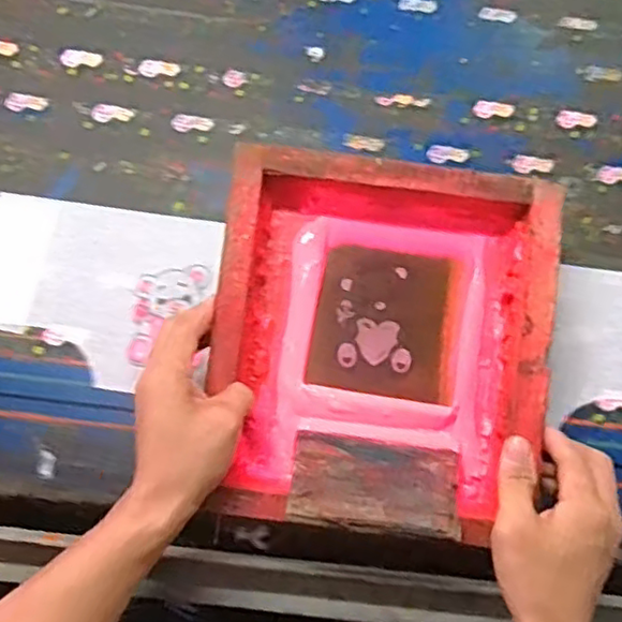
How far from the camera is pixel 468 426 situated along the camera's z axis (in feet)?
1.706

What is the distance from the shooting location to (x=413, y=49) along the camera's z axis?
25.19 inches

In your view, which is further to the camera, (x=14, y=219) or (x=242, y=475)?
(x=14, y=219)

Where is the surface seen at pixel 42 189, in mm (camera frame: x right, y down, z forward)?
(-230, -104, 588)

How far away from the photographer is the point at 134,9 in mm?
636

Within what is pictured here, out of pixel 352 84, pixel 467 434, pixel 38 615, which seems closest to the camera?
pixel 38 615

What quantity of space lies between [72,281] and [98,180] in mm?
91

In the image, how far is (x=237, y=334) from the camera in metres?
0.488

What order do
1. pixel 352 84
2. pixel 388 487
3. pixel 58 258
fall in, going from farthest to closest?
1. pixel 352 84
2. pixel 58 258
3. pixel 388 487

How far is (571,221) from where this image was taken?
60.3 cm

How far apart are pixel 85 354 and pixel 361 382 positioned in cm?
22.5

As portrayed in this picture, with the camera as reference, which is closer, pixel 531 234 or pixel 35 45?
pixel 531 234

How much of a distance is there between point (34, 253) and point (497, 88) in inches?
17.17

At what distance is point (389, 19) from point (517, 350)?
348mm

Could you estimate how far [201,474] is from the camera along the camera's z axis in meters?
0.432

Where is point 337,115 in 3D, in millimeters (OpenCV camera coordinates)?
(24, -178, 622)

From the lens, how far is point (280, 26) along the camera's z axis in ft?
2.108

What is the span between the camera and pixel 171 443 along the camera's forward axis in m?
0.431

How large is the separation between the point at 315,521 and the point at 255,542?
14.5 cm

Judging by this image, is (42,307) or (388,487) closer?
(388,487)

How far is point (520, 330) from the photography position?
0.488 m

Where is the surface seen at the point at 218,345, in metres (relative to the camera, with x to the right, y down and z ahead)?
(-0.065, 0.025, 0.484)

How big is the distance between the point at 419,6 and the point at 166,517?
0.510 meters
